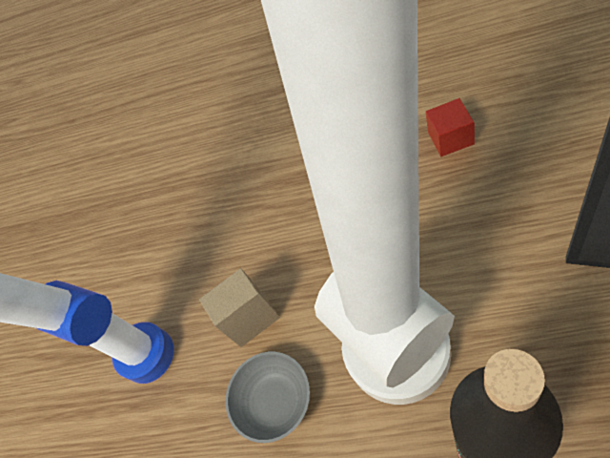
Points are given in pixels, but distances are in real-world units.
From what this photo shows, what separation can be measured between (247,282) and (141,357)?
170mm

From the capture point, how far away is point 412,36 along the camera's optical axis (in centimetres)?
24.2

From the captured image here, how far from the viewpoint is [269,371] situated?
633mm

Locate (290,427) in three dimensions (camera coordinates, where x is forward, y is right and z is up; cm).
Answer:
(58.2, -1.6, -22.0)

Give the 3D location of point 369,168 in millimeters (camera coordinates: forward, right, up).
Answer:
(286, 35, 33)

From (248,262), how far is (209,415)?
0.670 feet

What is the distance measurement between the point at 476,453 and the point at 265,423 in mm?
300

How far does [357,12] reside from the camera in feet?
0.693

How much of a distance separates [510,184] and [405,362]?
0.319 m

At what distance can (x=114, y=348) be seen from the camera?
609 mm

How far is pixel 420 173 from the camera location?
723mm

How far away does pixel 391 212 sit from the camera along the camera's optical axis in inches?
12.75

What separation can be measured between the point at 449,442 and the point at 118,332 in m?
0.382

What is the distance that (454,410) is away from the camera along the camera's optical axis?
0.384 m

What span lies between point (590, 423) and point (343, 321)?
0.272 meters

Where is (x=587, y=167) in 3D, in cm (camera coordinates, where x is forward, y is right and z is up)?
(66.0, 35.2, 7.6)

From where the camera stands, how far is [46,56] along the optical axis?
3.694ft

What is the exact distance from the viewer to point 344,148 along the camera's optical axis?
10.80 inches
